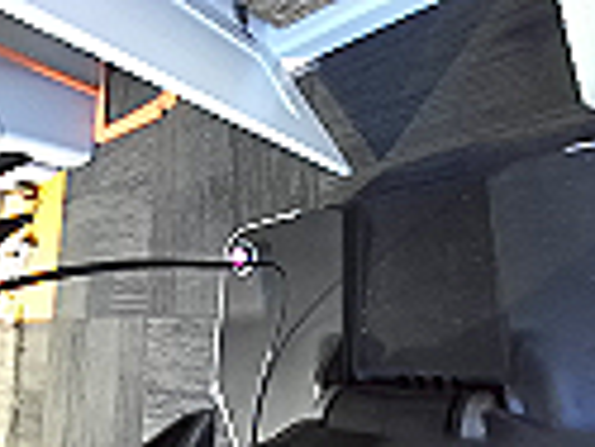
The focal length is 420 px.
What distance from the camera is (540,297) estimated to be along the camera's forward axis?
427mm

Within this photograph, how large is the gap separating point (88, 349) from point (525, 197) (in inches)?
55.29

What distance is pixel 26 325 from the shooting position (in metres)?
1.661

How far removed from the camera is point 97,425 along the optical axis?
1277 mm

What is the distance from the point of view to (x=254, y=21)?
3.188 ft

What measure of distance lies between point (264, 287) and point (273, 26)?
65.1 centimetres

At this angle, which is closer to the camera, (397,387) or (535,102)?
(397,387)

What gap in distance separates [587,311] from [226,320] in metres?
0.482

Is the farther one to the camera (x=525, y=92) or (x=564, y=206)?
(x=525, y=92)

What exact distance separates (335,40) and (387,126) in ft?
0.816

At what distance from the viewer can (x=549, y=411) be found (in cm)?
39.4

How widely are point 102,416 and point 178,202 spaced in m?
0.721

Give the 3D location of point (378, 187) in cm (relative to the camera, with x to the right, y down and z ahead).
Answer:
(16.7, -7.4, 87.2)

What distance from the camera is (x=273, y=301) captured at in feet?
2.065

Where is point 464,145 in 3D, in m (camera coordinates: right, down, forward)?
(0.308, -0.146, 0.785)

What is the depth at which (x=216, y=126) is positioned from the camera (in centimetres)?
117.6

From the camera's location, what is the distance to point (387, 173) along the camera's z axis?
0.865 meters

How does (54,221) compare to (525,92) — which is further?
(54,221)

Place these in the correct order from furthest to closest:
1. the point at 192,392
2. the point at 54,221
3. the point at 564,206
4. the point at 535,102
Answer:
1. the point at 54,221
2. the point at 192,392
3. the point at 535,102
4. the point at 564,206

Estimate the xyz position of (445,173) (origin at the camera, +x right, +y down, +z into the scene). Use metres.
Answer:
(0.278, -0.094, 0.799)

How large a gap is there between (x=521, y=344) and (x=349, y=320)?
0.204m

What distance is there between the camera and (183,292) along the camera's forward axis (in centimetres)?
115.1

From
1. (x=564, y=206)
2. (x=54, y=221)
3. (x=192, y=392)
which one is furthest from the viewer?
(x=54, y=221)
